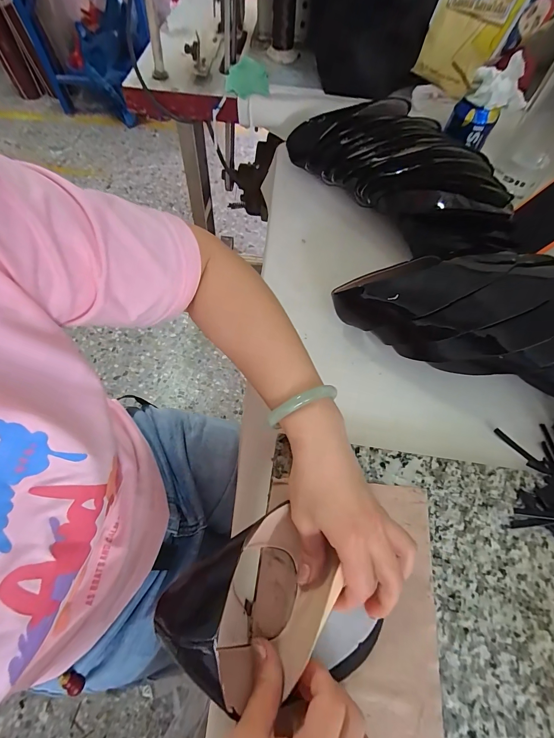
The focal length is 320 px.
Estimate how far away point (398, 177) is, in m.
0.418
